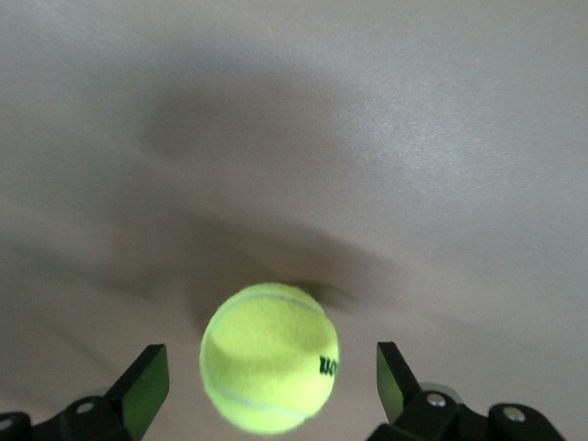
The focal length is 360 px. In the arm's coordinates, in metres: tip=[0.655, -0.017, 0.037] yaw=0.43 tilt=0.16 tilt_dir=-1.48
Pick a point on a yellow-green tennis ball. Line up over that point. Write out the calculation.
Yellow-green tennis ball: pixel (270, 344)
Where the gripper would land: (272, 351)
Error right in the picture ≈ 0.001 m
Error up in the picture ≈ 0.012 m
Picture right, in the arm's axes = (cos(yaw), sin(yaw)) = (cos(0.43), sin(0.43)) = (0.909, 0.417)
Picture up, in the arm's axes = (-sin(yaw), cos(yaw)) = (-0.417, 0.909)
Move = error right · picture right + error up · picture up = 0.001 · (0.909, 0.417) + 0.012 · (-0.417, 0.909) = (-0.004, 0.011) m
Target = tip + move = (0.655, -0.017) + (-0.004, 0.011) = (0.651, -0.006) m
Length of the move = √((-0.004)² + 0.011²) = 0.012 m
Already lined up (within 0.02 m)? 0.012 < 0.02, so yes
